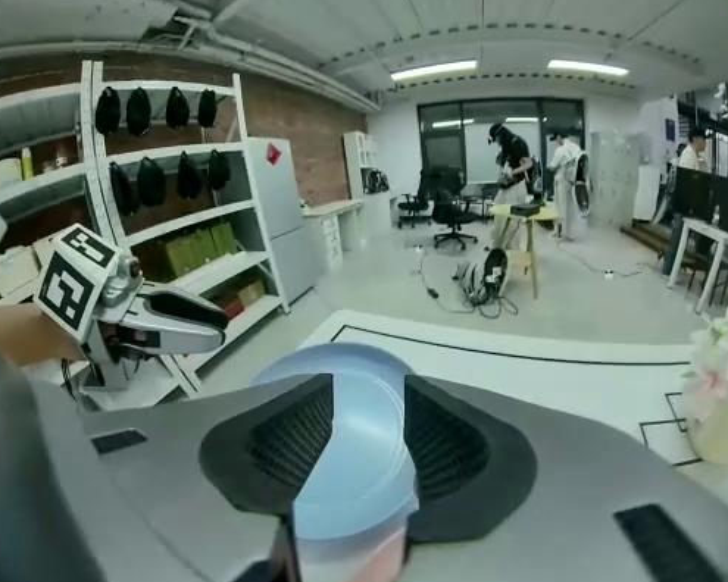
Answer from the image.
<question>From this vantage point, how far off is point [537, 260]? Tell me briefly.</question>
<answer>Point [537, 260] is at a depth of 2.24m.</answer>
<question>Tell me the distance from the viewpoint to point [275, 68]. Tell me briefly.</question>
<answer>Relative to the camera, point [275, 68] sits at a depth of 1.69m.</answer>
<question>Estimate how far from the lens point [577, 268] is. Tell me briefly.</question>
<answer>Point [577, 268] has a depth from the camera of 1.94m.</answer>
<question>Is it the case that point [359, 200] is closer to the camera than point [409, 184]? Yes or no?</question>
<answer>yes</answer>
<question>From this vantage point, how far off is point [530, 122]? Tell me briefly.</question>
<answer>The estimated depth of point [530, 122] from the camera is 3.13m.</answer>
